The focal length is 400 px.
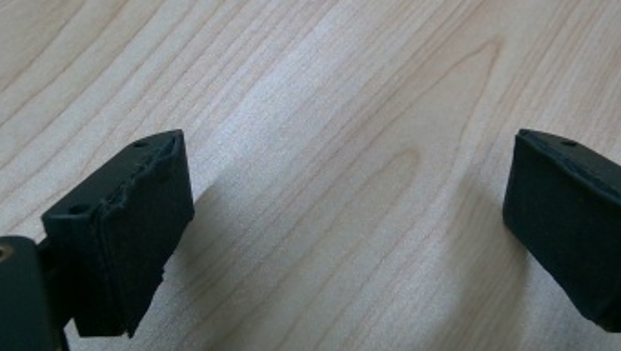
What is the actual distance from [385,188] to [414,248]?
0.017m

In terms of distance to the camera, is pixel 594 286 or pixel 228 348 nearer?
pixel 594 286

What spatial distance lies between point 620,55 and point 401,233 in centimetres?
9.2

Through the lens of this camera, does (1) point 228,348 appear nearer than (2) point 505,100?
Yes

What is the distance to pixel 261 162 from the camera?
10.7 cm

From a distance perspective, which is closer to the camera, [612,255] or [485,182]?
[612,255]

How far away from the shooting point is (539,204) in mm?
81

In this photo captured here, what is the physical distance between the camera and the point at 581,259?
0.234 ft

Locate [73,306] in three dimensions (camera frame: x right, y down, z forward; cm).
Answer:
(-3.9, 2.1, 6.6)

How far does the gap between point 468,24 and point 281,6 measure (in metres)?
0.061

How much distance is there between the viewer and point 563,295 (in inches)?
3.62

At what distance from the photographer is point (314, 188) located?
0.341 feet

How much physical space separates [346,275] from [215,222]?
3.5 cm

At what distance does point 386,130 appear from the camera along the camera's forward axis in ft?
0.360

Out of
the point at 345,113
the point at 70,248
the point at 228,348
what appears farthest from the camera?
the point at 345,113

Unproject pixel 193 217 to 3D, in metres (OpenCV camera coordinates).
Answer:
(-0.030, 0.011, 0.102)

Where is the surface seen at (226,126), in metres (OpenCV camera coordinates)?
(-0.023, -0.014, 0.112)

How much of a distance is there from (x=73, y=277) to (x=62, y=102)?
0.071 meters

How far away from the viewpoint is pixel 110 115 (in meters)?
0.114

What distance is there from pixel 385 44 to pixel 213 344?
9.6 centimetres

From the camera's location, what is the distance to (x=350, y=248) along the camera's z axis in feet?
0.321

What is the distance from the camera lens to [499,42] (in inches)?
4.75

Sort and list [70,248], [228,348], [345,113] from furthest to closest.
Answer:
1. [345,113]
2. [228,348]
3. [70,248]
